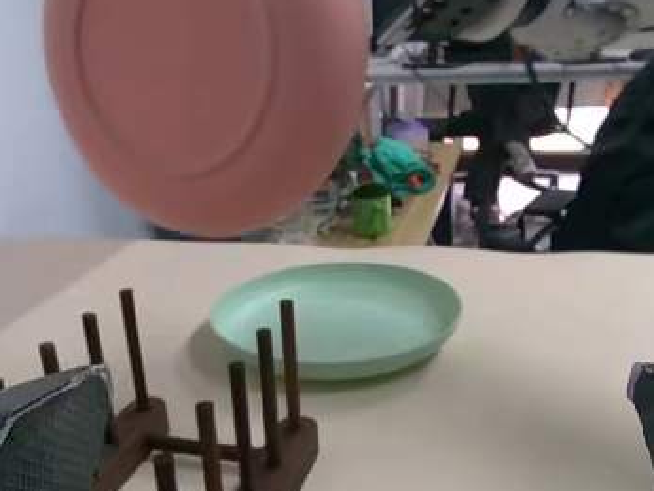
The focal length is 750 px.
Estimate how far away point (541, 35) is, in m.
0.379
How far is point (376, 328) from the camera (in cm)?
55.8
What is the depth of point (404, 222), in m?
1.060
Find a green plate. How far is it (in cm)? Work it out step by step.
Position in the image: (370, 321)
Opposite edges: (211, 322), (457, 322)
Size in pixels = 457 - 211 = 246 px
Physical size: about 18.1 cm
Distance = focal length * physical size / size in pixels = 750 * 18.1 / 246 = 55.2 cm
